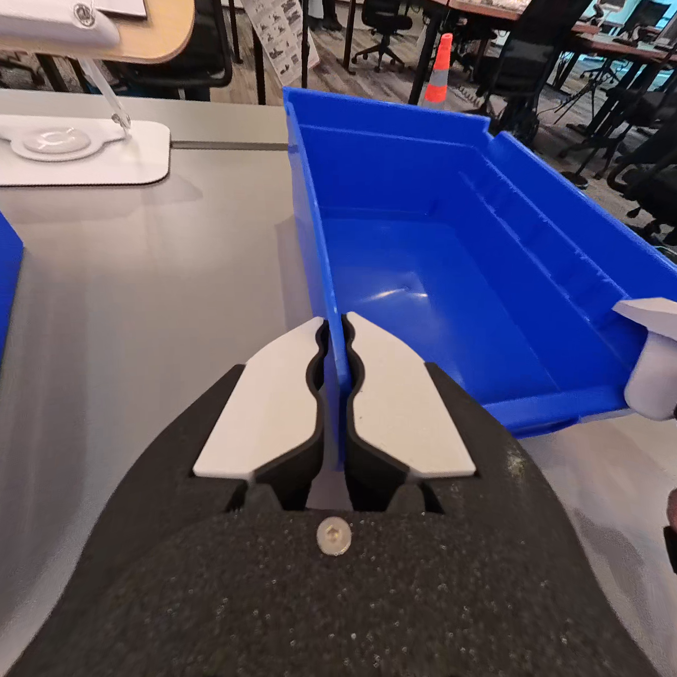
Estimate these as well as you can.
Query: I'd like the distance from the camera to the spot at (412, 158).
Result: 29.9cm
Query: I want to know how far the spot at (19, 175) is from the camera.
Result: 29.1cm
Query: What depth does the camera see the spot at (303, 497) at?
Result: 16.1cm
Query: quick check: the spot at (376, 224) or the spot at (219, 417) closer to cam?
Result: the spot at (219, 417)
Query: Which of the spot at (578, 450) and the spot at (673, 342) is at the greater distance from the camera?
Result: the spot at (578, 450)
